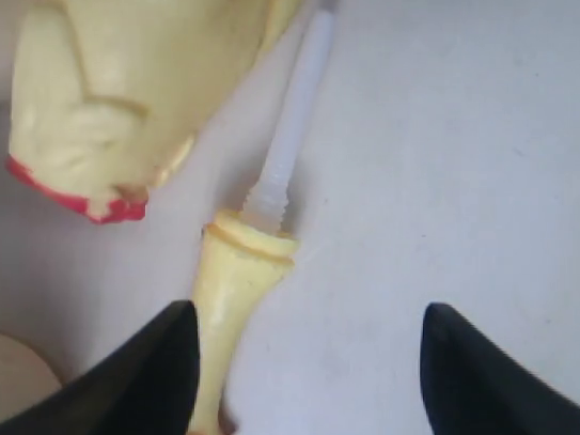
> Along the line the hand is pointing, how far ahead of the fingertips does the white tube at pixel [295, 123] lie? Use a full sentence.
Looking down the gripper's axis, the fingertips are behind the white tube at pixel [295, 123] by 14 cm.
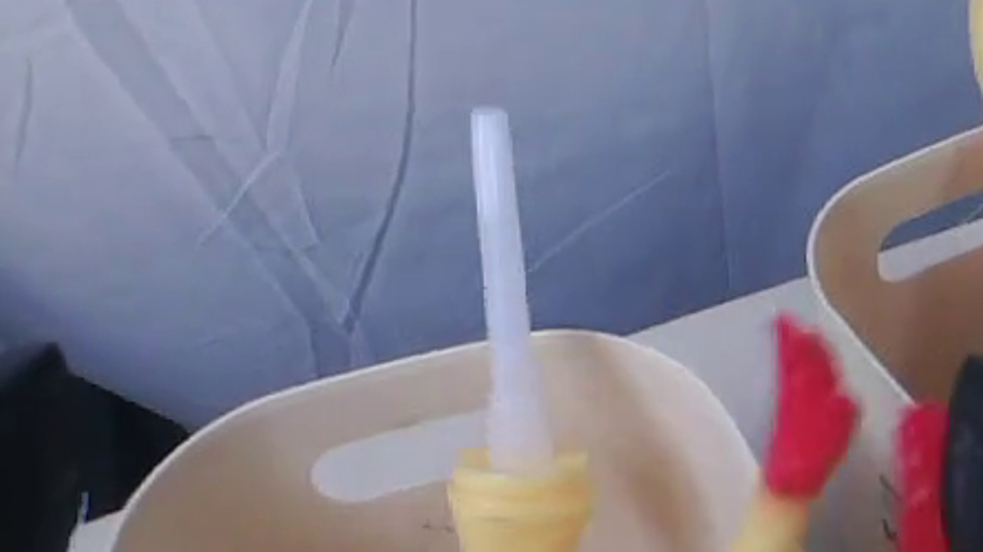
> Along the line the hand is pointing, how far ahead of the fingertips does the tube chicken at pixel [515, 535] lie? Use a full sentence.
Looking down the gripper's axis, the fingertips are behind the tube chicken at pixel [515, 535] by 15 cm.
